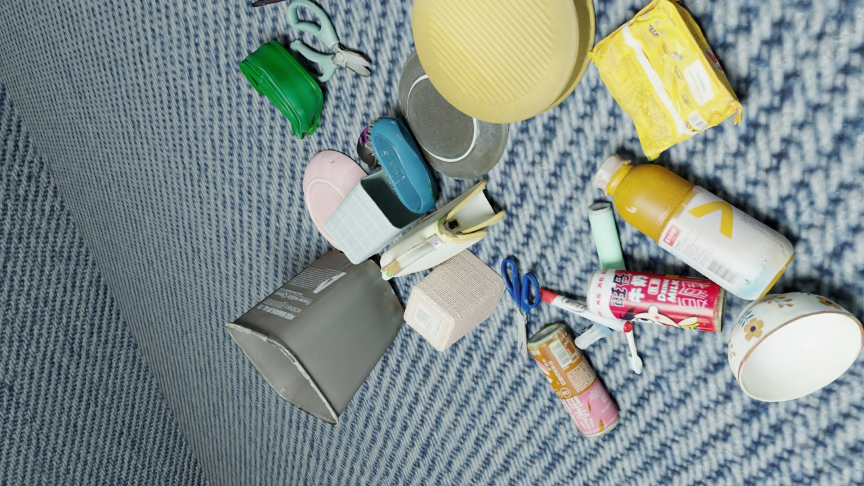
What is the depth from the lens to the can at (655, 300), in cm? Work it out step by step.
Edges: (587, 290), (723, 307)
Actual size parallel to the image plane ≈ 14.4 cm
Apparent size = sqrt((723 - 587)^2 + (307 - 290)^2) = 137 px
Focal length ≈ 620 px
Distance = focal length * actual size / apparent size = 620 * 14.4 / 137 = 65.2 cm
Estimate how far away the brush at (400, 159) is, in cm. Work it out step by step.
Edges: (378, 119), (429, 211)
Actual size parallel to the image plane ≈ 13.9 cm
Apparent size = sqrt((429 - 378)^2 + (211 - 119)^2) = 105 px
Distance = focal length * actual size / apparent size = 620 * 13.9 / 105 = 82.1 cm
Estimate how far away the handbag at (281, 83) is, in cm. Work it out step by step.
Edges: (249, 54), (315, 130)
Actual size parallel to the image plane ≈ 15.3 cm
Apparent size = sqrt((315 - 249)^2 + (130 - 54)^2) = 101 px
Distance = focal length * actual size / apparent size = 620 * 15.3 / 101 = 93.9 cm
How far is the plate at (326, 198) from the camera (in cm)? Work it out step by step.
Edges: (347, 155), (320, 233)
Actual size parallel to the image plane ≈ 13.6 cm
Apparent size = sqrt((347 - 320)^2 + (233 - 155)^2) = 83 px
Distance = focal length * actual size / apparent size = 620 * 13.6 / 83 = 101.6 cm
